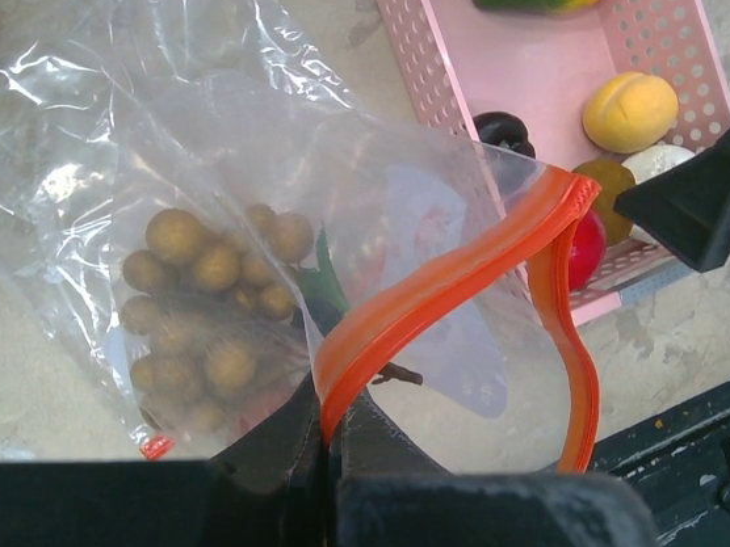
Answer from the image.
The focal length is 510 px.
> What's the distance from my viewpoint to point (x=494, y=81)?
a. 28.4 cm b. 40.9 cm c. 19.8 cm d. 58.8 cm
b. 40.9 cm
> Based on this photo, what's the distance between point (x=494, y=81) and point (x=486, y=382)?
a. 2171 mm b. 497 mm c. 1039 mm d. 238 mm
d. 238 mm
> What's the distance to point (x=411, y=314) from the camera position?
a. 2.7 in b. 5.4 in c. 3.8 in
c. 3.8 in
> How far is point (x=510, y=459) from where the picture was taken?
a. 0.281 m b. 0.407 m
b. 0.407 m
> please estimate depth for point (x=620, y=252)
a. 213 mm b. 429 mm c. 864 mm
b. 429 mm
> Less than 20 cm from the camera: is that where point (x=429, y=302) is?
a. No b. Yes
b. Yes
